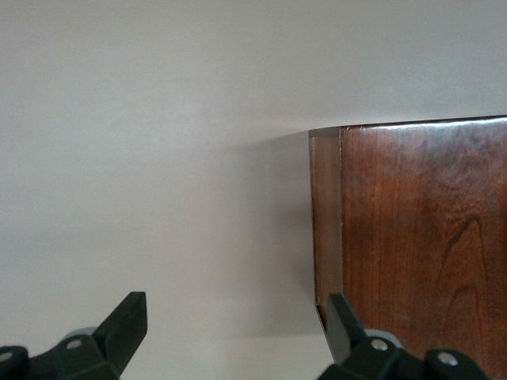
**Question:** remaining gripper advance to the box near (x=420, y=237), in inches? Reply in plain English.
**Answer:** The approach depth from the fingertips to the box near (x=420, y=237) is about 7.9 inches.

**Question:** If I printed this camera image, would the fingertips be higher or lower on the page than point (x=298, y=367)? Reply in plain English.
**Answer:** The fingertips are higher in the camera image.

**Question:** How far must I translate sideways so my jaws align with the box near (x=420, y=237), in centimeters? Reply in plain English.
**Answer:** In the left-right direction, the box near (x=420, y=237) is displaced from the claw by 20.7 centimeters right.

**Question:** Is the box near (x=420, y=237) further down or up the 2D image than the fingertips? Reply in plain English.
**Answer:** The box near (x=420, y=237) is further up in the 2D image.

